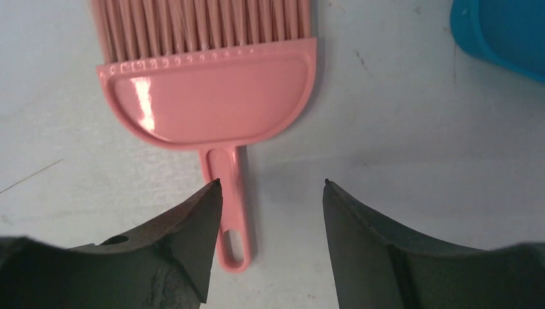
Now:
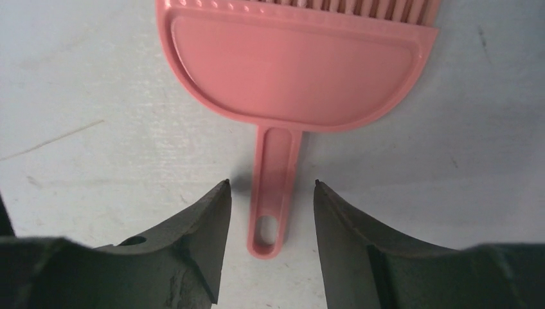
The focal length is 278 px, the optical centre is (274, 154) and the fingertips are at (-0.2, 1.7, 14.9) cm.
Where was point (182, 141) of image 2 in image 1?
[129, 170]
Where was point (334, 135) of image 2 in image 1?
[264, 148]
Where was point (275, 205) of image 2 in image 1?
[234, 219]
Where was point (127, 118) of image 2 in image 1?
[82, 155]
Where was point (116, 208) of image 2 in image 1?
[78, 237]
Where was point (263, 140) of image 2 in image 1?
[207, 161]
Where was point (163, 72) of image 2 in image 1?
[108, 114]
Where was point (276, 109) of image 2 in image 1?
[209, 134]
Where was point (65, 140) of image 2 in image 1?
[32, 179]
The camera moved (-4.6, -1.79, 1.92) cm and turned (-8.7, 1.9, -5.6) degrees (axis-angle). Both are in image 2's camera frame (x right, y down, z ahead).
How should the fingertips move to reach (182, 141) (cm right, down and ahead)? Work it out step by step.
Match in image 1: (129, 170)
Lens distortion: small
With the camera's turn undone = (129, 170) rotated by (8.7, -1.9, 5.6) degrees = (117, 113)
Shift in x = 117 - 182 = -65 px
Pixels from centre = 117 - 274 = -157 px
Depth = (focal length * move right - pixels from centre * move ahead) / shift = (278 * (-4.6) - (-157) * 1.92) / (-65) = (-1278.8 - (-301.44)) / (-65) = -977.36 / (-65) = 15.0 cm
Right of the camera = (x - centre x) * depth / focal length = (182 - 274) * 15.0 / 278 = -5.0 cm
Down from the camera = (y - centre y) * depth / focal length = (141 - 154) * 15.0 / 278 = -0.7 cm
Offset = (right, down, depth) - fingertips = (-5.0, -0.7, 15.0) - (-0.2, 1.7, 14.9) = (-4.8, -2.4, 0.1) cm
Is that point where the fingertips would close? no
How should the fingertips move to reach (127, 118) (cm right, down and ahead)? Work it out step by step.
Match in image 1: (82, 155)
Lens distortion: small
With the camera's turn undone = (82, 155) rotated by (8.7, -1.9, 5.6) degrees = (68, 92)
Shift in x = 68 - 127 = -59 px
Pixels from centre = 68 - 274 = -206 px
Depth = (focal length * move right - pixels from centre * move ahead) / shift = (278 * (-4.6) - (-206) * 1.92) / (-59) = (-1278.8 - (-395.52)) / (-59) = -883.28 / (-59) = 15.0 cm
Right of the camera = (x - centre x) * depth / focal length = (127 - 274) * 15.0 / 278 = -7.9 cm
Down from the camera = (y - centre y) * depth / focal length = (118 - 154) * 15.0 / 278 = -1.9 cm
Offset = (right, down, depth) - fingertips = (-7.9, -1.9, 15.0) - (-0.2, 1.7, 14.9) = (-7.7, -3.6, 0.1) cm
Is that point where the fingertips would close? no
